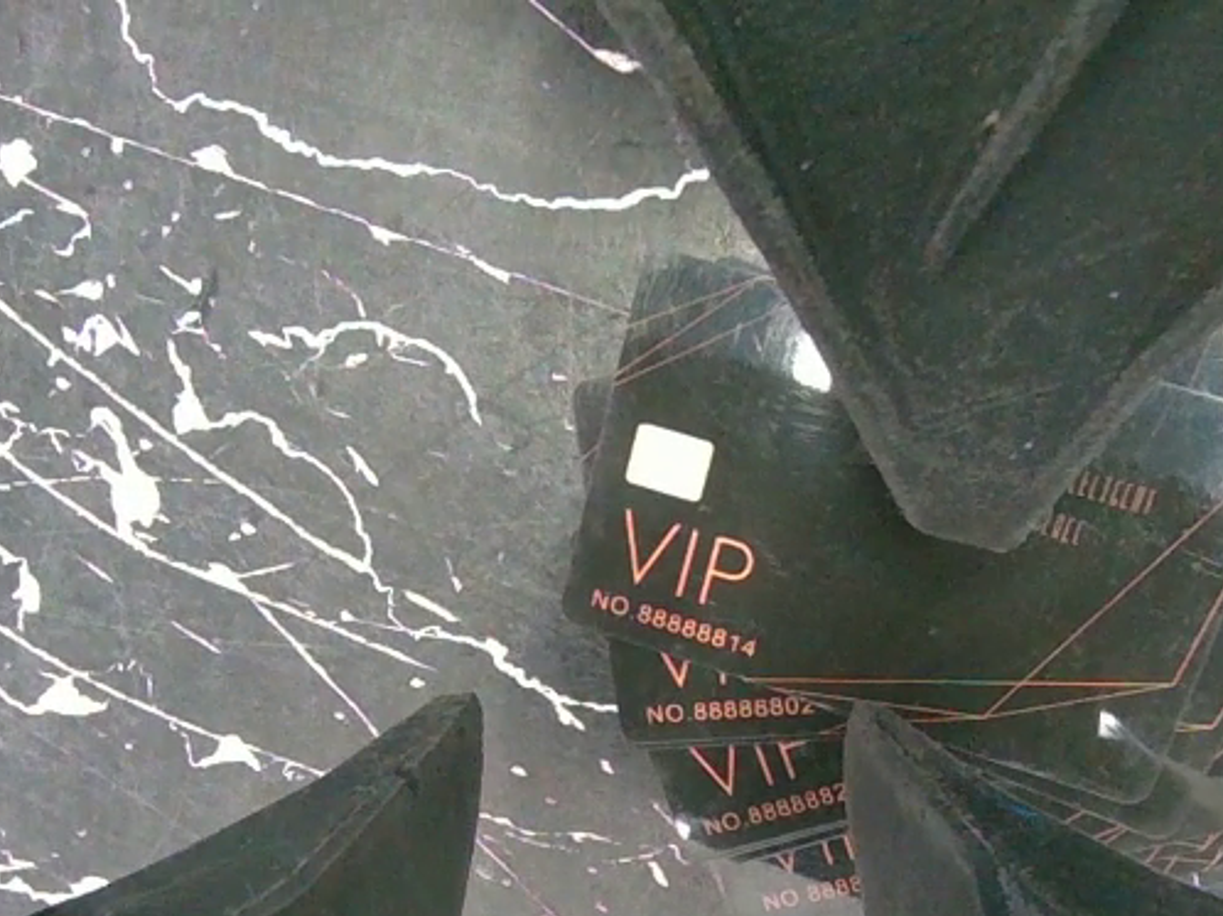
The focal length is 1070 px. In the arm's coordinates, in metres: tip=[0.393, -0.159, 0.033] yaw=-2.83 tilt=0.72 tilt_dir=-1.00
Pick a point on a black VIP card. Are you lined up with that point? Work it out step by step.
Black VIP card: at (760, 570)
Going straight down, the gripper lands at: (674, 702)
Error right in the picture ≈ 0.013 m
Error up in the picture ≈ 0.020 m
Picture right, in the arm's axes = (cos(yaw), sin(yaw)) = (cos(-2.83), sin(-2.83)) = (-0.952, -0.307)
Picture up, in the arm's axes = (-sin(yaw), cos(yaw)) = (0.307, -0.952)
Move = error right · picture right + error up · picture up = 0.013 · (-0.952, -0.307) + 0.020 · (0.307, -0.952) = (-0.006, -0.023) m
New position = tip + move = (0.393, -0.159) + (-0.006, -0.023) = (0.387, -0.182) m
Distance to move = √((-0.006)² + (-0.023)²) = 0.024 m
Lined up (within 0.02 m)? 0.024 ≥ 0.02, so no
